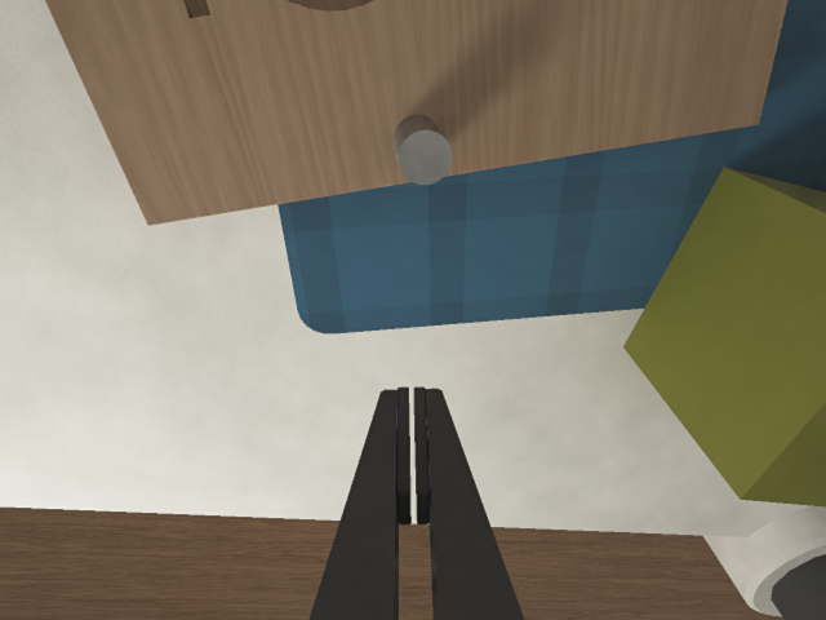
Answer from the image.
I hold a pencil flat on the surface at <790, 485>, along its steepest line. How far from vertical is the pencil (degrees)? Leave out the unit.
90
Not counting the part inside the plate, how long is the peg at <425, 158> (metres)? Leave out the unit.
0.02
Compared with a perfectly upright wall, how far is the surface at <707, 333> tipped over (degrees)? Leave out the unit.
0
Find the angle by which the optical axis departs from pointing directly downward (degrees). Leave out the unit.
33
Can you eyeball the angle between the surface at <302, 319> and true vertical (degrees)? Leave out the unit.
86
